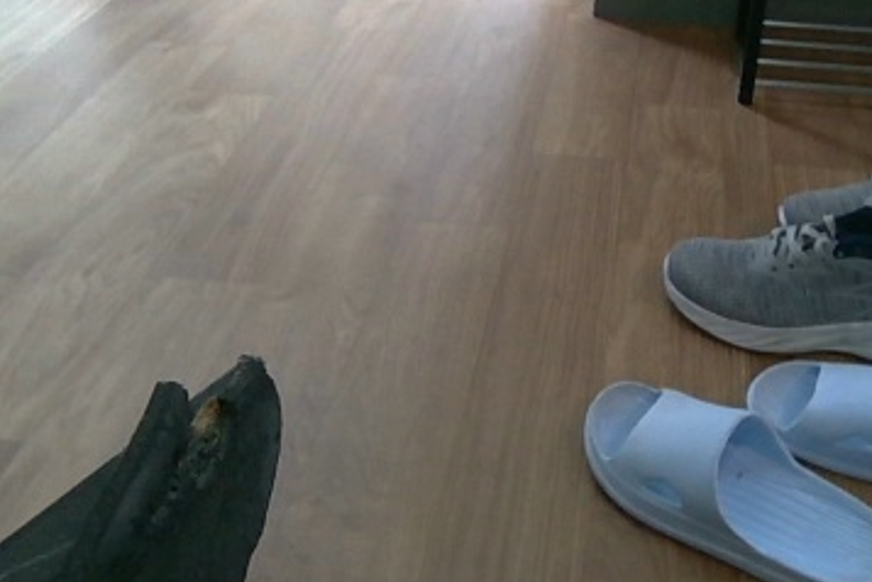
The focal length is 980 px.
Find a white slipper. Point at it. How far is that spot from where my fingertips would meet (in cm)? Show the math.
Where the fingertips would meet: pixel (663, 394), depth ≈ 10.2 cm
White slipper: pixel (694, 468), depth ≈ 64.0 cm
Forward = object depth − fingertip depth = 64.0 − 10.2 = 53.8 cm
Right of the fingertips ≈ 6.8 cm
Down from the fingertips ≈ 16.2 cm
Total distance = √(forward² + right² + down²) = √(53.8² + 6.8² + 16.2²) = 56.6 cm
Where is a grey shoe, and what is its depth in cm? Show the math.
Pixel: (841, 284)
Edge pixels: (816, 350), (832, 219)
Apparent size = √((832 − 816)² + (350 − 219)²) = 132 px
Physical size ≈ 10.7 cm
Distance = focal length × physical size ÷ apparent size = 980 × 10.7 ÷ 132 = 79.4 cm
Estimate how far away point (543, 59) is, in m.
1.226
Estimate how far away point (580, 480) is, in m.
0.694
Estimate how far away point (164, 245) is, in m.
0.902
